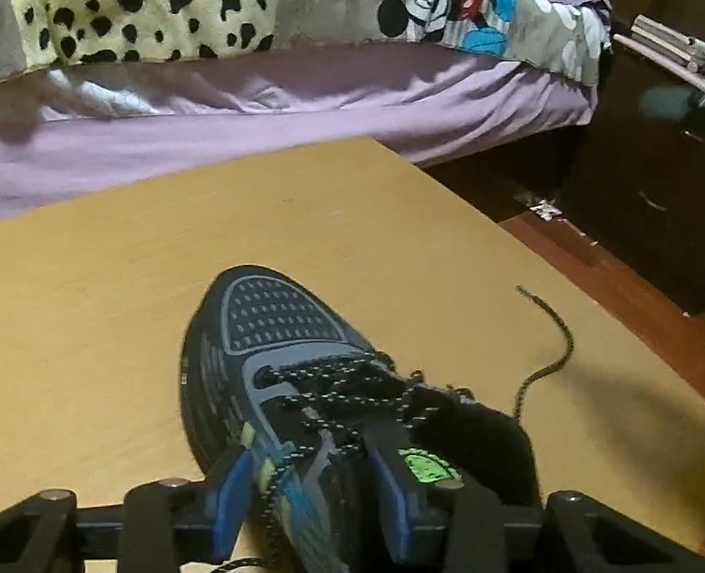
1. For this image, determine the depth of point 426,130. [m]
~0.782 meters
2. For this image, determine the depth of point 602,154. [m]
~1.172 meters
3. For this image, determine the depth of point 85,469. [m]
~0.233 meters
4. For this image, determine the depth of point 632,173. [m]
~1.125 meters
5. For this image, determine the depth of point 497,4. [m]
~0.820 meters
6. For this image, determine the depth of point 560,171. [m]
~1.260 meters
